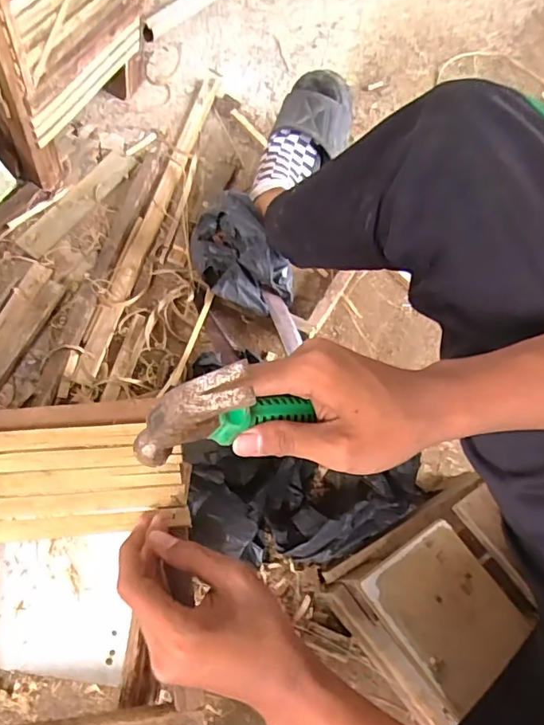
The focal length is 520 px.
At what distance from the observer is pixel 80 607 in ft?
1.223

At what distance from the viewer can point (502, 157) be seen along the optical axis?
40.7 cm

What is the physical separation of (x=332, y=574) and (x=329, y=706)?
38.2cm

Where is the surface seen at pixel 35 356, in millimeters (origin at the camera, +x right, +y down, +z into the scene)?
(-369, -6, 756)

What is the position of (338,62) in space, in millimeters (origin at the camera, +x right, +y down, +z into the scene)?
(116, -595, 1127)

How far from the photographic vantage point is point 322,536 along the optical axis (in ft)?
2.091

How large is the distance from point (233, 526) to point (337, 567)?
159 mm

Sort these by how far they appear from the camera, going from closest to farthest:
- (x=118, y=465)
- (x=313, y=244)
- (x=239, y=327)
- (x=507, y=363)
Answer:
1. (x=507, y=363)
2. (x=118, y=465)
3. (x=313, y=244)
4. (x=239, y=327)

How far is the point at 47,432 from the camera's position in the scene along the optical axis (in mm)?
367

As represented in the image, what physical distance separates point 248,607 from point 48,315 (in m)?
0.606

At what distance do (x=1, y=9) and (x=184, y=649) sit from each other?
746 millimetres

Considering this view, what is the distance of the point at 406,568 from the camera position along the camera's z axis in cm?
47.2

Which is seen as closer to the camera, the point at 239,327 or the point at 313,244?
the point at 313,244

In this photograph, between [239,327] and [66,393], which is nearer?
[66,393]

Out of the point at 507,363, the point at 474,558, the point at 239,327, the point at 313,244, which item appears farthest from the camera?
the point at 239,327

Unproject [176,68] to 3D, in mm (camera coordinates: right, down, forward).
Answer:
(-198, -561, 1035)

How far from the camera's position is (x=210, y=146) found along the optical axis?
1.001 meters

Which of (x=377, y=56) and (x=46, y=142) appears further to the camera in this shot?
(x=377, y=56)

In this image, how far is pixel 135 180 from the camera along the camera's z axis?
88.4 cm

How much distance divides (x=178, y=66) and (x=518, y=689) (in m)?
1.099

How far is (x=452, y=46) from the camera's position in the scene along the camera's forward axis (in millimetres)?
1222

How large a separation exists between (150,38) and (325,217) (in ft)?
2.397

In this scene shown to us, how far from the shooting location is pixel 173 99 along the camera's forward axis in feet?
3.289
